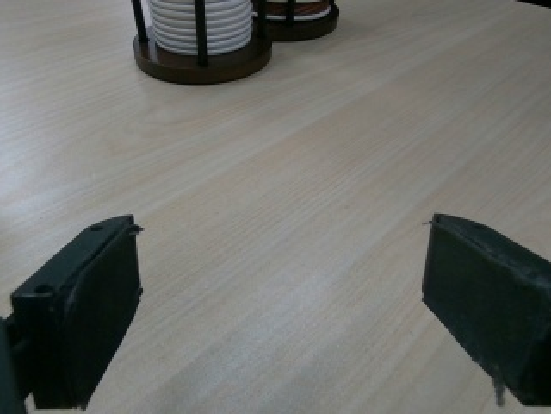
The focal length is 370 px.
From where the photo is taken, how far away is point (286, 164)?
0.643ft

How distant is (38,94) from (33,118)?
31 millimetres

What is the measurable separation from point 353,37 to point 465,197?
208mm

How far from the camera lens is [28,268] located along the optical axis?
14.0cm

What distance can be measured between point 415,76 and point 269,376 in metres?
0.243

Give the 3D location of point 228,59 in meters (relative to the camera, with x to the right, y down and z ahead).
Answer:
(-0.033, -0.103, 0.258)

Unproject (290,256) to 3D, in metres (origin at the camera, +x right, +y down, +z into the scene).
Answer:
(0.006, 0.020, 0.153)

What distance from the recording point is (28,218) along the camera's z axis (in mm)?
159

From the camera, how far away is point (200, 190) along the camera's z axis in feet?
0.584

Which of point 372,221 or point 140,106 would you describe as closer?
point 372,221

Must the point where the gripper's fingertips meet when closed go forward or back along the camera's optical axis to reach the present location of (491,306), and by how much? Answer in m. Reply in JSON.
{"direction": "back", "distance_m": 0.040}

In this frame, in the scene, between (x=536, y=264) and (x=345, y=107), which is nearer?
(x=536, y=264)

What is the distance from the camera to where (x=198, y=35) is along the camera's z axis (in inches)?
9.30

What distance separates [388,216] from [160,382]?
11.6 cm

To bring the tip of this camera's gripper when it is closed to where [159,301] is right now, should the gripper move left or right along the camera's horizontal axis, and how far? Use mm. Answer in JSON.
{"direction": "left", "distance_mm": 46}

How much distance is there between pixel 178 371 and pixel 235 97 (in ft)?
0.586

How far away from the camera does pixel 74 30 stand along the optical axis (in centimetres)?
31.9

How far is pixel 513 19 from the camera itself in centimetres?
38.3

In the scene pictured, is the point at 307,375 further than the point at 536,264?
Yes

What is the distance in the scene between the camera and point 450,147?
21.5cm

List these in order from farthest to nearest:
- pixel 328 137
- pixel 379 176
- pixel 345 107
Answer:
pixel 345 107, pixel 328 137, pixel 379 176

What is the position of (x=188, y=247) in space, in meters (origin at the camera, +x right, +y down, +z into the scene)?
(-0.036, 0.017, 0.153)

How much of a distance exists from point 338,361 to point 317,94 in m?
0.182

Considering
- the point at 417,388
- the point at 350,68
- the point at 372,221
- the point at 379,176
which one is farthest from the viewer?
the point at 350,68

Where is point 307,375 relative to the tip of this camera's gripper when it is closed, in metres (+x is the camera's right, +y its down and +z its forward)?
(0.007, 0.047, 0.006)

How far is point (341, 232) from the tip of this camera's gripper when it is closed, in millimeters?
57

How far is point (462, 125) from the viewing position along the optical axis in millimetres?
233
